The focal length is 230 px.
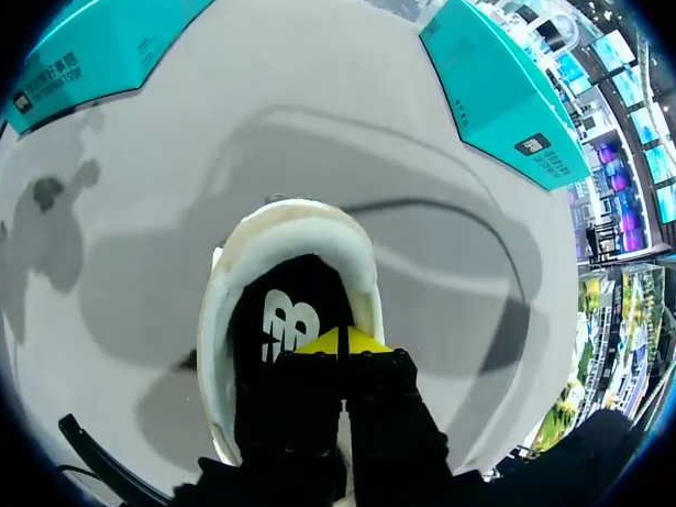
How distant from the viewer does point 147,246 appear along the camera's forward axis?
5.35 inches

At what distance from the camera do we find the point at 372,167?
207 mm

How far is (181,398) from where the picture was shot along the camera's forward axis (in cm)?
12.7

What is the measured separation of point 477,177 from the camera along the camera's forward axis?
26.3 cm

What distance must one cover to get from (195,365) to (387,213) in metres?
0.207

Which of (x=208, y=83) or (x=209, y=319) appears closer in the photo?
(x=209, y=319)

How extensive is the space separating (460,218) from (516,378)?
0.293 m

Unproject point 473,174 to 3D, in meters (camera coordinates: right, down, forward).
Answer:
(0.180, -0.104, 0.261)

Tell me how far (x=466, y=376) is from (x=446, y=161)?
26.2 cm

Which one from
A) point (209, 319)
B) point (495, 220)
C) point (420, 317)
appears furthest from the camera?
point (495, 220)

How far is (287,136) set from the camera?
0.184 metres

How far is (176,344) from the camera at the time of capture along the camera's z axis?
135mm

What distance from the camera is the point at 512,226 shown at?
0.282m

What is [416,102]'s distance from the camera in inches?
9.66

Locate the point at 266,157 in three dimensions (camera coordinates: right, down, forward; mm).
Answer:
(-60, -79, 176)

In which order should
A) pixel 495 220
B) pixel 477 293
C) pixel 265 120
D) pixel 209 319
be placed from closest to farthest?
pixel 209 319 → pixel 265 120 → pixel 477 293 → pixel 495 220

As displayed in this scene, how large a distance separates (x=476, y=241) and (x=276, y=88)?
11.04 inches

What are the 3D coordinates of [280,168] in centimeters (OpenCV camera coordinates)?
(-4.7, -6.9, 17.9)

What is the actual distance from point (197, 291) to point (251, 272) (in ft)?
0.341

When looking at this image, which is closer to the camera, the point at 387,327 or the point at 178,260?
the point at 178,260

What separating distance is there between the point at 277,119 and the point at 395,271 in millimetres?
175

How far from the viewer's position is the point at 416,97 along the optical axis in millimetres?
248
